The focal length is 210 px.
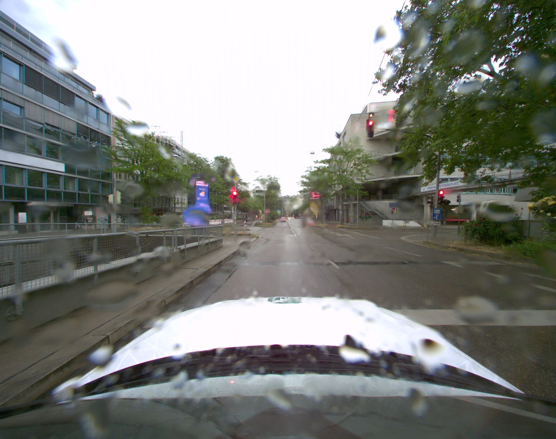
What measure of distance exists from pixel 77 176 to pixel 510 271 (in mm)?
35209

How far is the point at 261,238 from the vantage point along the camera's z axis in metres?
16.7

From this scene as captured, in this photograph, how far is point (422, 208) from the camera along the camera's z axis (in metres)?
36.1

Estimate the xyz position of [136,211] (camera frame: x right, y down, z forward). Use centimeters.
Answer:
(-2337, -114, 3348)

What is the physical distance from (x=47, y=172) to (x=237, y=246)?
23.9m

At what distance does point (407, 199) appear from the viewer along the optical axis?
37112 mm

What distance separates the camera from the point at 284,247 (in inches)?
441

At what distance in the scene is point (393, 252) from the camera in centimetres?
928

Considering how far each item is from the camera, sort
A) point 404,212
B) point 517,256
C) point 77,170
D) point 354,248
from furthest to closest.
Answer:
point 404,212
point 77,170
point 354,248
point 517,256

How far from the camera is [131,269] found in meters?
4.38

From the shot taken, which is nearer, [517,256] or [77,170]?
[517,256]

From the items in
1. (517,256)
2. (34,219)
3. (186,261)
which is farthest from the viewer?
(34,219)

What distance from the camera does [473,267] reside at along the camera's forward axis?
6384mm

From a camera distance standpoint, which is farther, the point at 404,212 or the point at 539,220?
the point at 404,212

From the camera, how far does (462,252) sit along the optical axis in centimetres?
902

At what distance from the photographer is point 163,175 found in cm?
2636

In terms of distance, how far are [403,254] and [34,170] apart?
30.8 metres

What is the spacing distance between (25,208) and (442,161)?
3590 centimetres

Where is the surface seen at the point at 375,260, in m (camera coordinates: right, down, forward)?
(3.43, 1.54, 7.61)

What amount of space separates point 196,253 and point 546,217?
39.9ft

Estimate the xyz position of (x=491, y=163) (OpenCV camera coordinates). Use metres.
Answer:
(13.30, -3.43, 13.22)

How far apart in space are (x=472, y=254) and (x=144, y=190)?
1304 inches

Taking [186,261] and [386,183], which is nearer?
[186,261]
